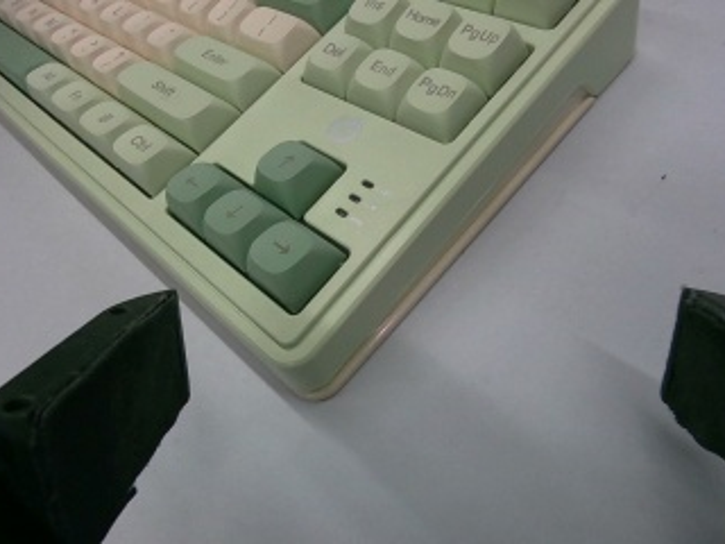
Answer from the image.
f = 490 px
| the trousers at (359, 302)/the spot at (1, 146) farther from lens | no trousers visible |
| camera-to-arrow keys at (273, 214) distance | 4.8 in |
